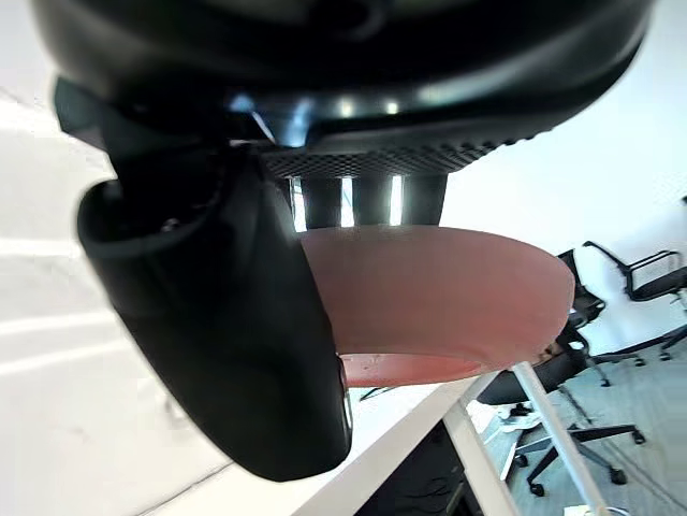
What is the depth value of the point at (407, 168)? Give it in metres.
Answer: 0.084 metres
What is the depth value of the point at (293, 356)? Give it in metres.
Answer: 0.060 metres
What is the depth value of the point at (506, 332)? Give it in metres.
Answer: 0.089 metres
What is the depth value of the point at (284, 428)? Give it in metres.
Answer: 0.066 metres
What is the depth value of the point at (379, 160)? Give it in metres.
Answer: 0.080 metres
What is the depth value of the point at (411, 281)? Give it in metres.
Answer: 0.083 metres
